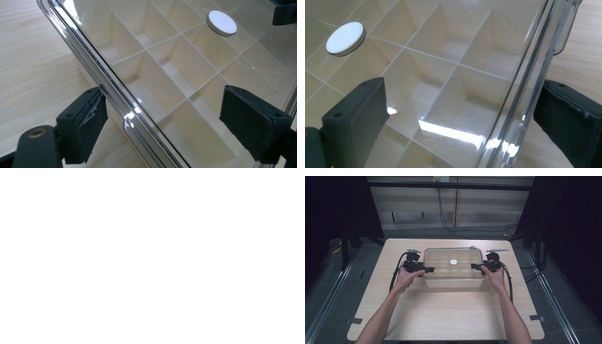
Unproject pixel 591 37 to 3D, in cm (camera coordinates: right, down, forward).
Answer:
(13.3, -4.5, 18.5)

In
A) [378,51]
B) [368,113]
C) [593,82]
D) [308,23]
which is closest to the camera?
[368,113]

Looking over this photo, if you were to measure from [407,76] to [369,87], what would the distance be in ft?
0.33

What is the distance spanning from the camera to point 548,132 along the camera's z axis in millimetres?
90

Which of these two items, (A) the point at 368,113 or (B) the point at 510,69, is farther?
(B) the point at 510,69

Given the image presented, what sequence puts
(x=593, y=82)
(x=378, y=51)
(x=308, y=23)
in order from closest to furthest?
(x=593, y=82) < (x=378, y=51) < (x=308, y=23)

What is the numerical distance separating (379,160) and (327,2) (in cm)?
22.2

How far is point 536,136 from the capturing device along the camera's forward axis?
0.496 feet

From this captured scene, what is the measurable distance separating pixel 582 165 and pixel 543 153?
7.7 centimetres

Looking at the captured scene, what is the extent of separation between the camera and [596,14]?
0.647 feet

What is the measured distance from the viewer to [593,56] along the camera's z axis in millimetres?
175

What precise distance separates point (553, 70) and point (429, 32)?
0.407 feet

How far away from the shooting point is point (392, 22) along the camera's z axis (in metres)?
0.21

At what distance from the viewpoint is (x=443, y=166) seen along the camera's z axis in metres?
0.15

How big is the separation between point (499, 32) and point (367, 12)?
0.581 feet

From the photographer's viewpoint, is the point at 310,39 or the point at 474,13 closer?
the point at 474,13

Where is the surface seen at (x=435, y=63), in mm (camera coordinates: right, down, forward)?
(-16, -18, 162)

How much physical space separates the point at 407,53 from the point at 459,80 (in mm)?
56

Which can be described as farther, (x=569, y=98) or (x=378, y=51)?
(x=378, y=51)

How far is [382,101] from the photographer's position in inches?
3.59

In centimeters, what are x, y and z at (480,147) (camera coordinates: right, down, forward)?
(2.2, 5.2, 15.6)

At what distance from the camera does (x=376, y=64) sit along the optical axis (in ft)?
0.69

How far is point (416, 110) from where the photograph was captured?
0.18 m
